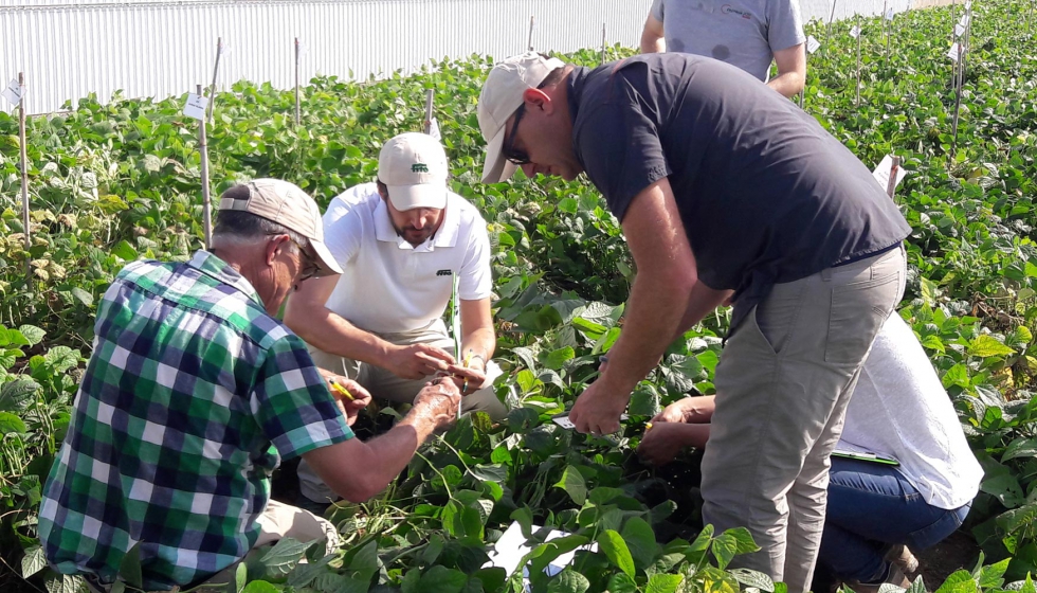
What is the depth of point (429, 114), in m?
4.852
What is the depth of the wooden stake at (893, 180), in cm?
355.7
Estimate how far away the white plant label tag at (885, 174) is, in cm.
322.5
